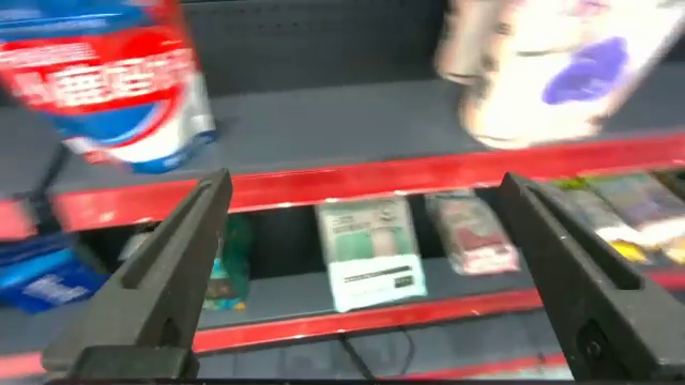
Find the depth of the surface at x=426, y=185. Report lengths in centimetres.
37.5
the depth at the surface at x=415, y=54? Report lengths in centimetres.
48.9
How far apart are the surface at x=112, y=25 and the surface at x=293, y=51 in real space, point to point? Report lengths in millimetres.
267
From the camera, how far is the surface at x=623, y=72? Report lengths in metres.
0.302
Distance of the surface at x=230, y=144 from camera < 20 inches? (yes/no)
Yes.
